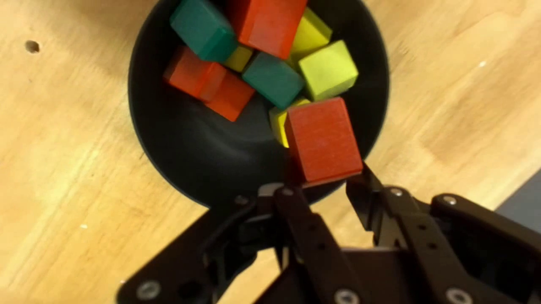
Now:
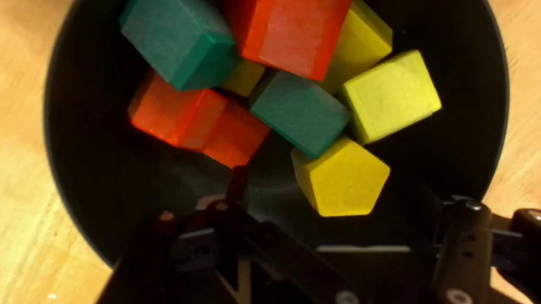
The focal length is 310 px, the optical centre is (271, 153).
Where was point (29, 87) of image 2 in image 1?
[85, 62]
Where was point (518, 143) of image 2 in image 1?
[417, 112]
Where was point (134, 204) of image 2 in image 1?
[168, 141]
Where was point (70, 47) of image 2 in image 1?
[147, 35]
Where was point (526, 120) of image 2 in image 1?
[421, 97]
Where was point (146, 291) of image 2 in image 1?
on the gripper
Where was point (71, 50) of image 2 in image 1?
[146, 37]
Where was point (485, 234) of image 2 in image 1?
on the gripper
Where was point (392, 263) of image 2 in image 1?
on the gripper
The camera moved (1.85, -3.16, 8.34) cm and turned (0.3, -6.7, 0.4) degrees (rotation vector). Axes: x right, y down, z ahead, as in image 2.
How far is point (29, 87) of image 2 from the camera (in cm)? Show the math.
In image 1: (85, 62)
Lens distortion: small
Without the rotation = (85, 62) rotated by (-0.3, 6.7, -0.4) degrees = (131, 70)
Shift in x = 131 - 29 = 102 px
Pixels from centre = 131 - 271 = -140 px
Depth = (focal length · move right - pixels from centre · move ahead) / shift = (310 · 1.85 - (-140) · 8.34) / 102 = (573.5 - (-1167.6)) / 102 = 1741.1 / 102 = 17.1 cm
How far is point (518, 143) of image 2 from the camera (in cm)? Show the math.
In image 1: (417, 112)
Lens distortion: small
Without the rotation = (417, 112) rotated by (-0.3, 6.7, -0.4) degrees = (464, 110)
Shift in x = 464 - 518 = -54 px
Pixels from centre = 464 - 271 = 193 px
Depth = (focal length · move right - pixels from centre · move ahead) / shift = (310 · 1.85 - 193 · 8.34) / (-54) = (573.5 - 1609.62) / (-54) = -1036.12 / (-54) = 19.2 cm
